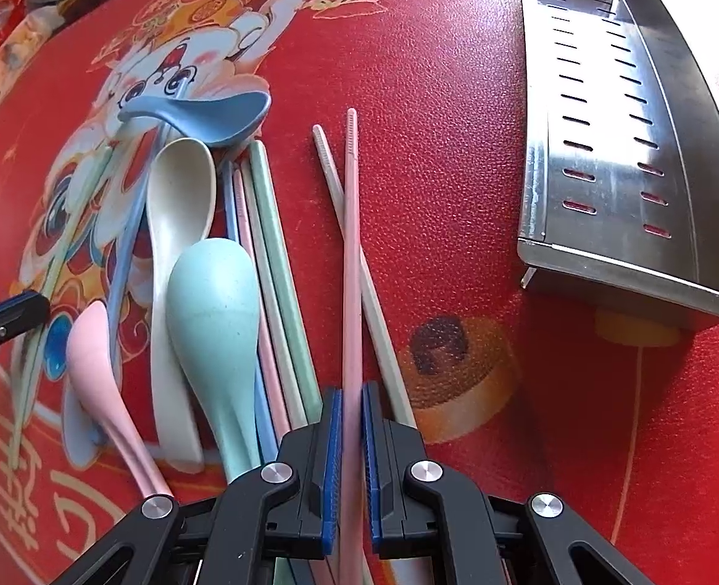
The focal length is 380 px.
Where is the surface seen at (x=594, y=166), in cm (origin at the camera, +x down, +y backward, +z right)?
(-5.5, -13.5, 10.1)

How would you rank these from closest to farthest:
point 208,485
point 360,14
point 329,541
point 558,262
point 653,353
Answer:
1. point 329,541
2. point 558,262
3. point 653,353
4. point 208,485
5. point 360,14

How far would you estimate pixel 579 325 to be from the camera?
120mm

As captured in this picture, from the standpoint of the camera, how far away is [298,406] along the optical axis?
128 millimetres

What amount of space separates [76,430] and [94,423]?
0.02 metres

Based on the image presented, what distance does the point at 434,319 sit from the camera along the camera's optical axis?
0.433 feet

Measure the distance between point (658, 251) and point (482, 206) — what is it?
78 mm

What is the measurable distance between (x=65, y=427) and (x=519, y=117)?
0.28 meters

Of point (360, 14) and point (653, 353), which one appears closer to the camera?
point (653, 353)

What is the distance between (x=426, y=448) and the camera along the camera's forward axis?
119 millimetres

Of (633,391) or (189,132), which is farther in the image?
(189,132)

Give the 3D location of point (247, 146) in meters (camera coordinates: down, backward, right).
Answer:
(-0.074, -0.177, -0.056)

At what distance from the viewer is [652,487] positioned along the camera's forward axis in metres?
0.09

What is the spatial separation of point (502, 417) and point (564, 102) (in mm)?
145

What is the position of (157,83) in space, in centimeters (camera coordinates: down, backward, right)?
(-15.7, -22.4, -14.8)

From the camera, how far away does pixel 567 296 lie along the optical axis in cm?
12.1

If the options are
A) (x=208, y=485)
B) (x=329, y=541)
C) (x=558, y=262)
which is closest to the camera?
(x=329, y=541)

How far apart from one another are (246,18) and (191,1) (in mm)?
123

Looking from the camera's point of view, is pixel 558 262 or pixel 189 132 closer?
pixel 558 262

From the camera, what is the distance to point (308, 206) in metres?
0.16

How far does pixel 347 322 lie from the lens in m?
0.13

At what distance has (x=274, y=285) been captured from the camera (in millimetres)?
145

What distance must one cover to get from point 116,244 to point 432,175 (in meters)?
0.17
